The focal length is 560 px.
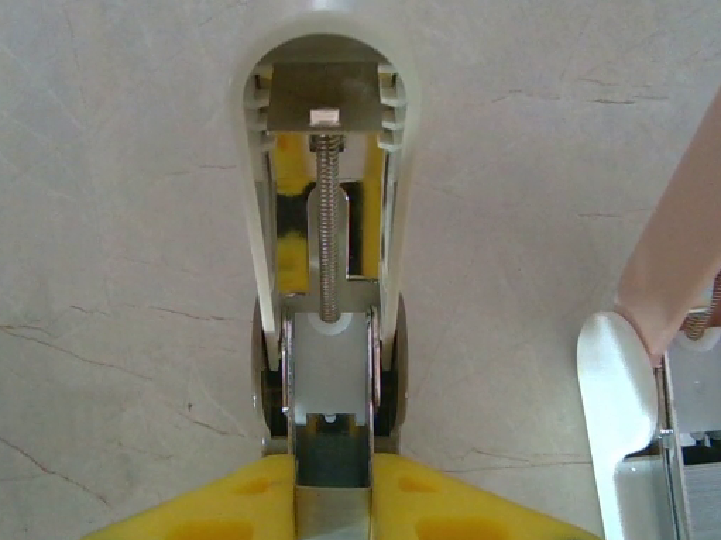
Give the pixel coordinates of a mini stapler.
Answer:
(326, 150)

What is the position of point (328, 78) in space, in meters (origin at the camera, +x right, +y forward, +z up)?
(-0.004, 0.066, 0.023)

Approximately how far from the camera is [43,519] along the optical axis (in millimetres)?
111

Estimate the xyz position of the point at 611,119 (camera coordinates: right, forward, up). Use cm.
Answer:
(5.7, 13.0, 3.4)

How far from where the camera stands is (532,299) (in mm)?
123

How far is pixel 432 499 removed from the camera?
7.4 centimetres

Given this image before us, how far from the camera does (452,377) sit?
4.69 inches

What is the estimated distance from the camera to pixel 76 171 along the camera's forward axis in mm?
124

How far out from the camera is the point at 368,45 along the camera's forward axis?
63 millimetres

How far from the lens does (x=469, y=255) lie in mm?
124

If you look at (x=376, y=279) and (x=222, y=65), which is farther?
(x=222, y=65)

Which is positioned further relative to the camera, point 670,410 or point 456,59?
point 456,59

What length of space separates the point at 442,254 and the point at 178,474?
0.241 ft

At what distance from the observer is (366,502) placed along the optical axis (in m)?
0.092

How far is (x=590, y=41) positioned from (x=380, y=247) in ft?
0.280

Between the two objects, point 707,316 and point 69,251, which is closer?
point 707,316

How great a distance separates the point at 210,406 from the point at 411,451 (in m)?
0.043

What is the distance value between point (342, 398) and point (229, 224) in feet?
0.164
